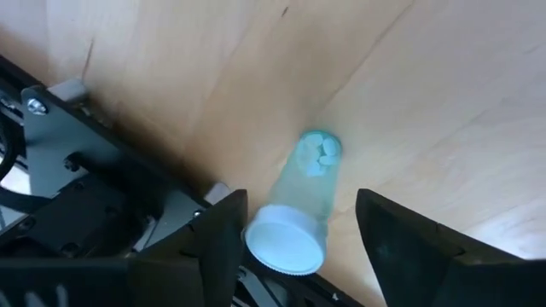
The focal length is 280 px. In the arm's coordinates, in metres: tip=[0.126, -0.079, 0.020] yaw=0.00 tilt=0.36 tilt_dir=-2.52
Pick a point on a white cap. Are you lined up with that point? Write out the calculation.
White cap: at (285, 234)
Spot straight below the gripper: (300, 204)
Gap right in the image ~ 0.000 m
Gap up in the image ~ 0.006 m (measured in the arm's xy plane; from this camera angle, the point appears below the landing spot)
Image right, in the arm's axes = (cos(yaw), sin(yaw)) = (cos(0.00), sin(0.00)) = (1.000, 0.000)
Image up, in the arm's axes = (-sin(yaw), cos(yaw)) = (0.000, 1.000)
Move = gap right * image right + gap up * image up = 0.000 * (1.000, 0.000) + 0.006 * (0.000, 1.000) = (0.000, 0.006) m
New position = tip + move = (0.126, -0.079) + (0.000, 0.006) = (0.126, -0.073) m
Length of the move = sqrt(0.000**2 + 0.006**2) = 0.006 m
Lined up (within 0.02 m)? 0.006 < 0.02, so yes
